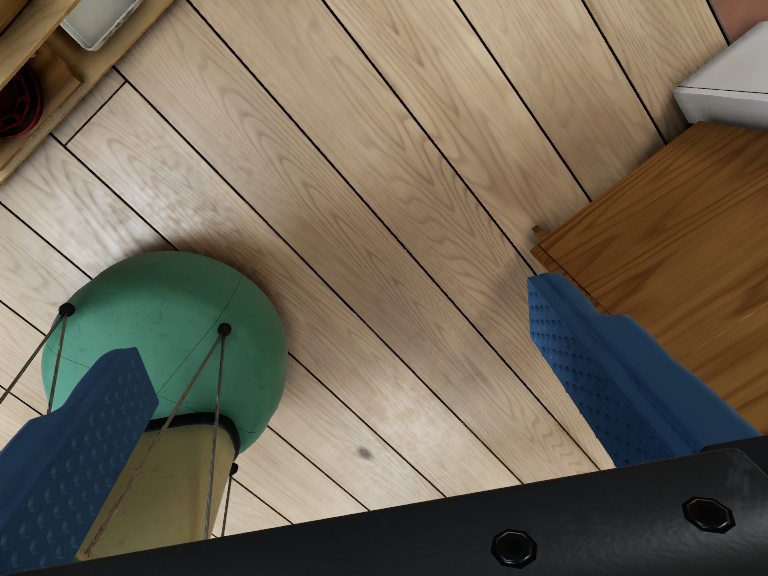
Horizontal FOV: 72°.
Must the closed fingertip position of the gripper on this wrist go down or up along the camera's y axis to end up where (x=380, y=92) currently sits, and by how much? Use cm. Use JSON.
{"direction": "up", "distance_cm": 43.9}

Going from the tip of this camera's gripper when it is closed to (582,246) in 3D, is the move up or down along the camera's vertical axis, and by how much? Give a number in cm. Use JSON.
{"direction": "up", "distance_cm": 10.0}

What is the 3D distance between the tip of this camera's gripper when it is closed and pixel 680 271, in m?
0.837

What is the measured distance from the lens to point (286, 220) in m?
1.234

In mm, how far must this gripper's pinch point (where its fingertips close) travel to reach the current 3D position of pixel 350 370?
1276

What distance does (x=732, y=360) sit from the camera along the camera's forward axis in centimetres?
65.9

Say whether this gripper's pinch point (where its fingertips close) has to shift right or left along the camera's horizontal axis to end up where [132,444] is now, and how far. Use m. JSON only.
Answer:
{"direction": "left", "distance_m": 0.052}

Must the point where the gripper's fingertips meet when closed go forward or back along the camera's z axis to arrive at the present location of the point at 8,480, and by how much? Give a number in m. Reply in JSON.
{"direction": "back", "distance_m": 0.051}

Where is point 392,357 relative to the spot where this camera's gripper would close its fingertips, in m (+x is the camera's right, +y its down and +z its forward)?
(0.036, 0.171, 1.249)

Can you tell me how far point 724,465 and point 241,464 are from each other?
1.597m

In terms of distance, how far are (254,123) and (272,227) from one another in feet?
0.783

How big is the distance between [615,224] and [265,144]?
0.760 meters

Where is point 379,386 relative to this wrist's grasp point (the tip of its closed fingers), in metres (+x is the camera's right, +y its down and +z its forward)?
(0.001, 0.255, 1.283)

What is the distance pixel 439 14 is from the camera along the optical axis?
108.1 cm

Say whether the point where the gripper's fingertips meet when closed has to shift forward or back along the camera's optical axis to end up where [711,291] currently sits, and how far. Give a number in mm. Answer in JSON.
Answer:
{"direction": "forward", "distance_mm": 610}

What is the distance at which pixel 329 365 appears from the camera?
4.588 feet

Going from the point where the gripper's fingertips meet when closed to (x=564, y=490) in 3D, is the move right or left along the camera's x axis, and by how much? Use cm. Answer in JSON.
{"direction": "right", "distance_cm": 3.4}

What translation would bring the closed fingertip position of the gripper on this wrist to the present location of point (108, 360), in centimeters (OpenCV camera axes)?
(-6.1, 0.4, -1.1)

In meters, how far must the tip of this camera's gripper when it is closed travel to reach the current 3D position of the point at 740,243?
0.848

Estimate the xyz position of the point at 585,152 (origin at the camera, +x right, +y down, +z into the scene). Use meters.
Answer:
(0.467, -0.314, 1.214)
